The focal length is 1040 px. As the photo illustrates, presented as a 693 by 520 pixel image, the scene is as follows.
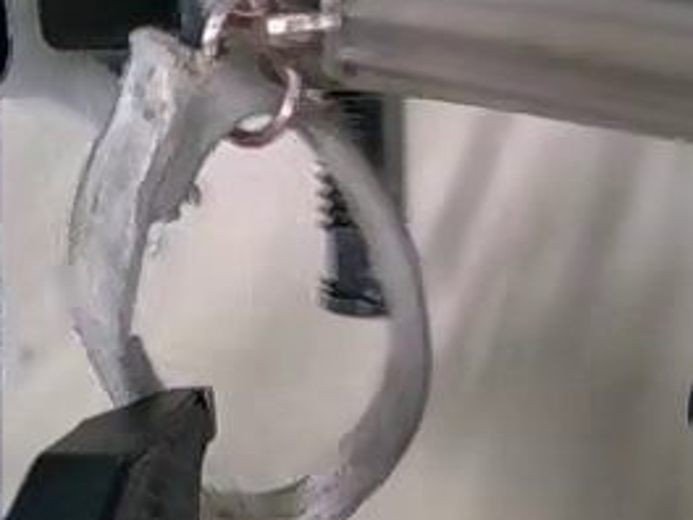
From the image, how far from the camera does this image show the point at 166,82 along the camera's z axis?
0.348 ft

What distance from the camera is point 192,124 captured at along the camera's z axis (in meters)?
0.106

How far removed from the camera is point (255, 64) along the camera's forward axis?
103mm

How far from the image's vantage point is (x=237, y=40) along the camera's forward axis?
0.335 ft

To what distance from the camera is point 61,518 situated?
0.230 ft

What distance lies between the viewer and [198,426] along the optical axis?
0.303 feet

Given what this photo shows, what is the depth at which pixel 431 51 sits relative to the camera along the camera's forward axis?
0.084 meters
